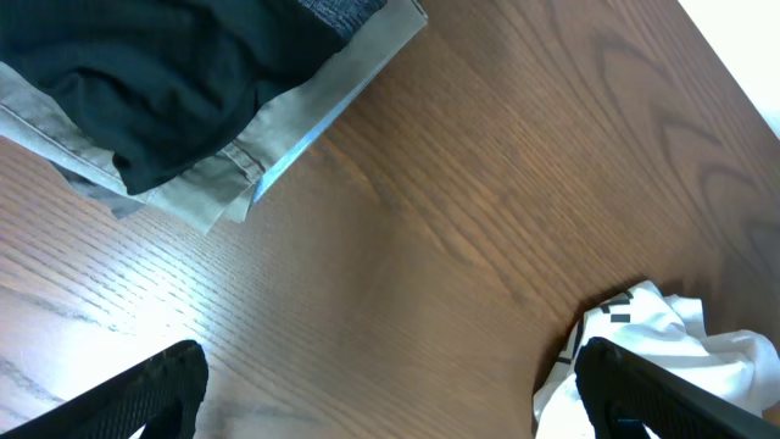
In the gripper's own frame, what is the left/right and up/down move toward the black garment located at (161, 71)? Measure in inches.
=> left: 5 inches / up: 2 inches
please estimate depth for the white cloth located at (651, 323)
Measure in inches.
=> 16 inches
By how much, and which way, is the white cloth located at (651, 323) off to the side of the gripper? Measure in inches.
=> right: 11 inches
